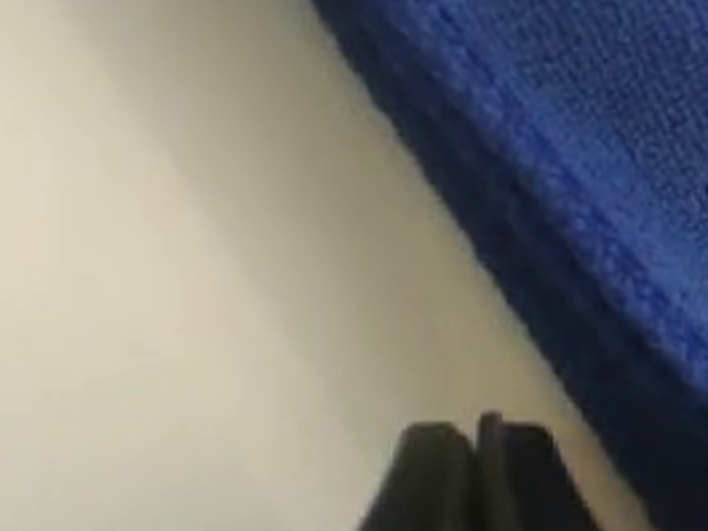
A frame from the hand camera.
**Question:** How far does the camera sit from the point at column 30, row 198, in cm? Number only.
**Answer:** 13.6

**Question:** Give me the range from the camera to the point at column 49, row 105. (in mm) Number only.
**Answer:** 136

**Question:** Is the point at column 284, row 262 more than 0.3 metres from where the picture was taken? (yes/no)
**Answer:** No

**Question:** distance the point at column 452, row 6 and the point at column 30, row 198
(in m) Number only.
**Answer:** 0.047

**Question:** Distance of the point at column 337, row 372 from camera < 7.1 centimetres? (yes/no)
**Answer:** No

